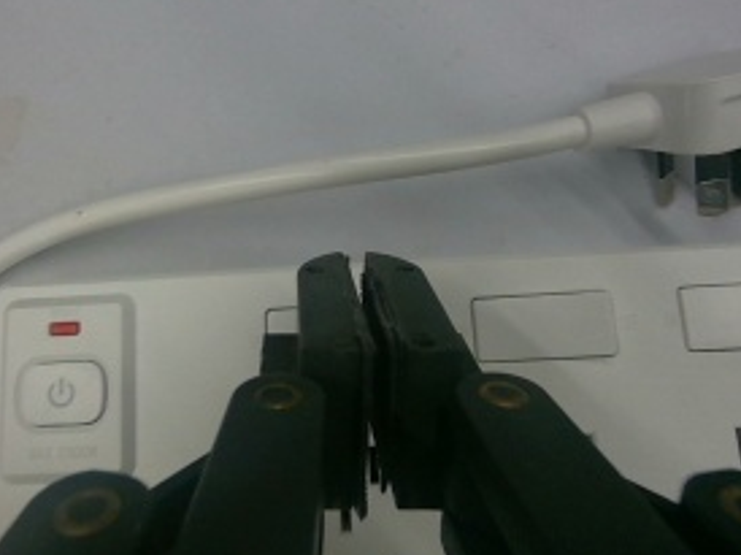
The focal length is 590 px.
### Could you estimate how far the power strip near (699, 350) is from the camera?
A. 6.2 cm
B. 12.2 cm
B

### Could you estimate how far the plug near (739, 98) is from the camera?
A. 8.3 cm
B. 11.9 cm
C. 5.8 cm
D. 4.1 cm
B

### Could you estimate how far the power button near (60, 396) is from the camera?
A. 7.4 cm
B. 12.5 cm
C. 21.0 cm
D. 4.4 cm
B

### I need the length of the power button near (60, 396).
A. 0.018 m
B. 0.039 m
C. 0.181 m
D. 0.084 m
A

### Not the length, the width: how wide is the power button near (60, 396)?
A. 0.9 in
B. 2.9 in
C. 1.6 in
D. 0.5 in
D

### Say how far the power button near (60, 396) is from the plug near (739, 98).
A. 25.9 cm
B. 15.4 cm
B

